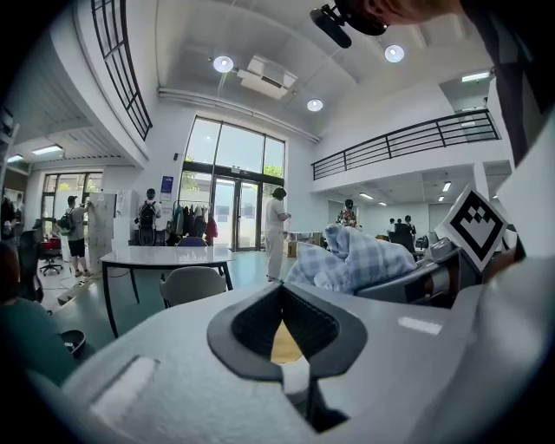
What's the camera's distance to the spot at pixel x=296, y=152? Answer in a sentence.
The z-distance from the camera to the spot at pixel x=296, y=152 is 4773mm.
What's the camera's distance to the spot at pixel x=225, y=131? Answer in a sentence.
The z-distance from the camera to the spot at pixel x=225, y=131 is 3680mm.
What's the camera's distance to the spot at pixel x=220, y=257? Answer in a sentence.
The z-distance from the camera to the spot at pixel x=220, y=257 is 1034mm.
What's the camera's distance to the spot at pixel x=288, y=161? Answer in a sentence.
The z-distance from the camera to the spot at pixel x=288, y=161 is 4588mm.
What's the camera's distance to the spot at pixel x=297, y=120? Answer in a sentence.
The z-distance from the camera to the spot at pixel x=297, y=120 is 4463mm.
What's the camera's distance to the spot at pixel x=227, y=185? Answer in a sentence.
The z-distance from the camera to the spot at pixel x=227, y=185 is 3789mm.
